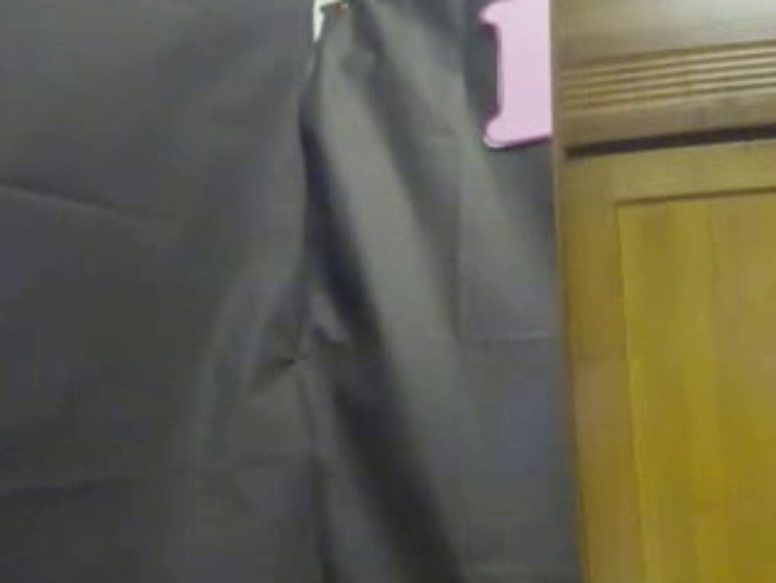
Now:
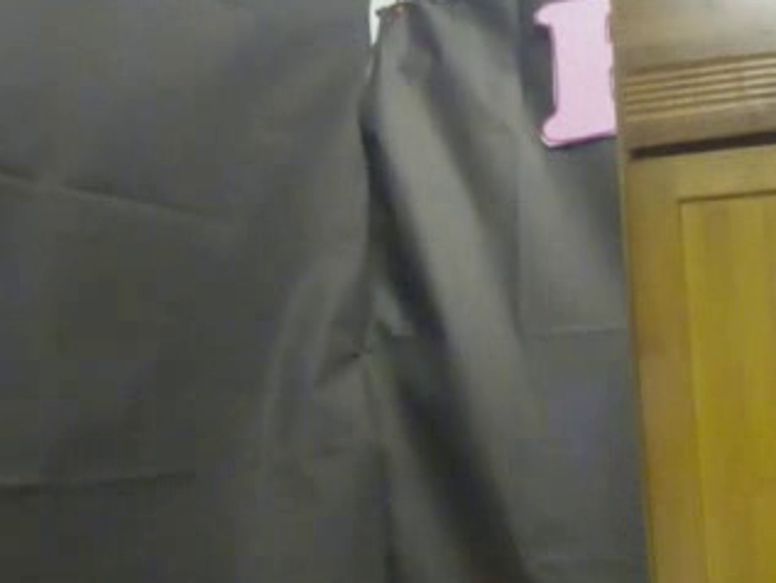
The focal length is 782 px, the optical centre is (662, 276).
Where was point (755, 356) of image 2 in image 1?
[697, 366]
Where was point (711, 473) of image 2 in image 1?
[650, 491]
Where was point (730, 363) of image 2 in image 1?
[671, 374]
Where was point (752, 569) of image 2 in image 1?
out of view
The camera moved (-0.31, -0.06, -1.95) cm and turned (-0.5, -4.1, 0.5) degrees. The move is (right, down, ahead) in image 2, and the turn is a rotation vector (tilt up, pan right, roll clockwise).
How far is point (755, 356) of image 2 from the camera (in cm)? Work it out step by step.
In image 1: (697, 366)
Lens distortion: too large to triangulate
Depth by eye ≈ 30.4 cm
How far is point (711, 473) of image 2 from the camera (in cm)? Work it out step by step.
In image 1: (650, 491)
Lens distortion: too large to triangulate
Depth by eye ≈ 30.2 cm
